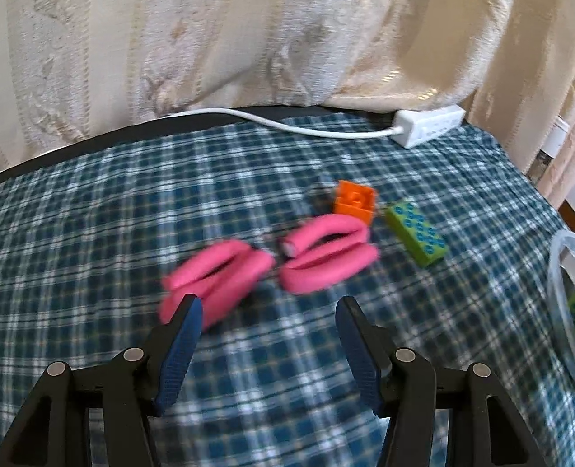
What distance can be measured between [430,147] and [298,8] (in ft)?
0.84

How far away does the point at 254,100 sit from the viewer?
33.5 cm

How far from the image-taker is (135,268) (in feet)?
0.61

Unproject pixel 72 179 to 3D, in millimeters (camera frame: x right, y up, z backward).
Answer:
(-240, 60, -241)

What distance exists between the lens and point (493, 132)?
1.504 feet

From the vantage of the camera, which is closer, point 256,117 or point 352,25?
point 352,25

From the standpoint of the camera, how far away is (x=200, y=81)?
0.28 metres

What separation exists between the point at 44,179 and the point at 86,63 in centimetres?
15.0

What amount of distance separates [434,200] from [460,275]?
9.4 centimetres

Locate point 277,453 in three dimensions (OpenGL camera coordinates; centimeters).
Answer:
(-0.3, -12.3, -12.0)

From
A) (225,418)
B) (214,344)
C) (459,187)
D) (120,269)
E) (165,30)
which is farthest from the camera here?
(459,187)

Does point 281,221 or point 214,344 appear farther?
point 281,221

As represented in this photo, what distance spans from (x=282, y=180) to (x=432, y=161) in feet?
0.68

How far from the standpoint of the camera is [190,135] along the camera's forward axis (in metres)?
0.30

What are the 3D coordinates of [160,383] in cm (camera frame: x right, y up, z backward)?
(-3.5, -4.2, -6.4)

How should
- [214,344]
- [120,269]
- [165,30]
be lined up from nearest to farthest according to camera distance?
[214,344], [120,269], [165,30]

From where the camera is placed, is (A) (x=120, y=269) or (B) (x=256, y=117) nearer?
(A) (x=120, y=269)

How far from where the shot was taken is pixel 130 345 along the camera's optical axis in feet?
0.49

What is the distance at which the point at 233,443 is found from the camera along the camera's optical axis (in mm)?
121

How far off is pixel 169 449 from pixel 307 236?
0.17 m

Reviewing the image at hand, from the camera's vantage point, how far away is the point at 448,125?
14.37 inches

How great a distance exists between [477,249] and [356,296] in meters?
0.15

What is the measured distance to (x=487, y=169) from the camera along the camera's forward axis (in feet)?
1.08
